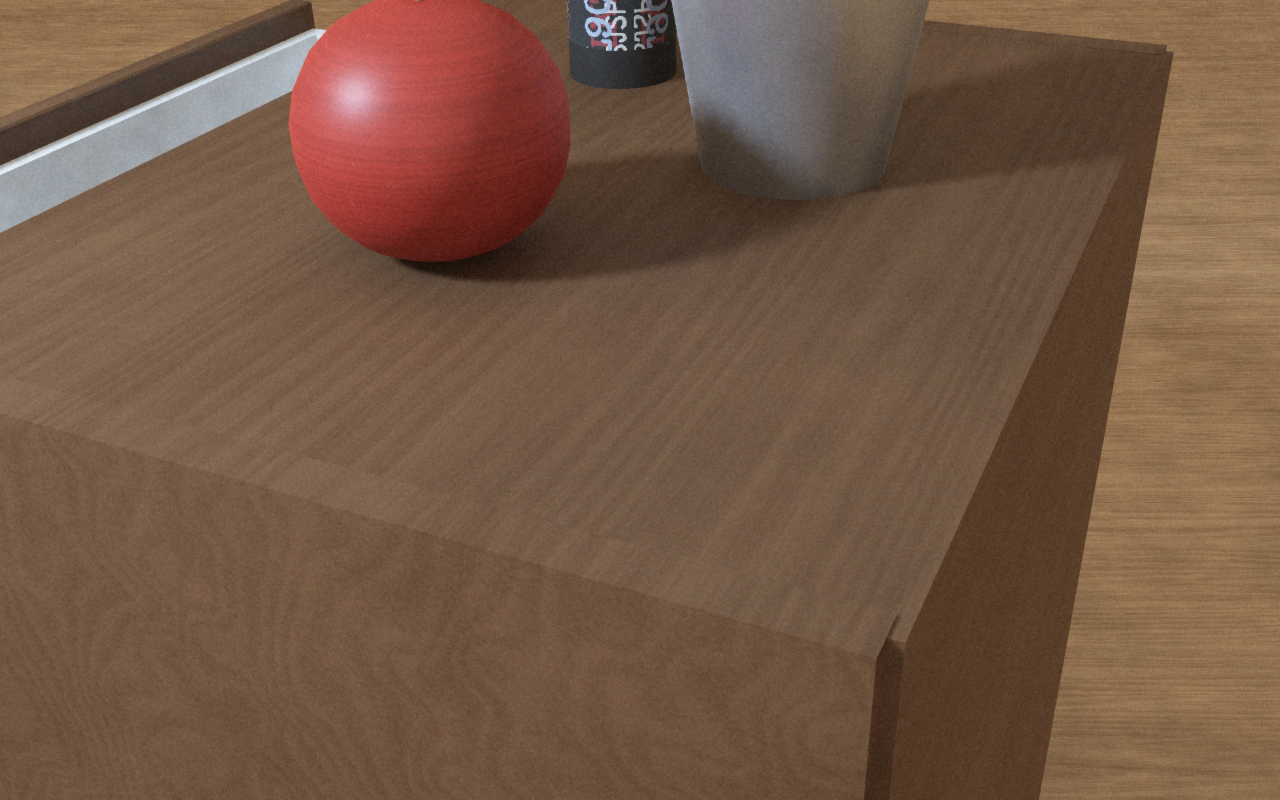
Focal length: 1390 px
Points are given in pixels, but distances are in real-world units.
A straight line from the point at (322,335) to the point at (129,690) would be 10.8 cm long.
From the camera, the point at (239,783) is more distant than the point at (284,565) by 5.3 cm.
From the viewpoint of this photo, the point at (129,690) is 37.1 cm away.
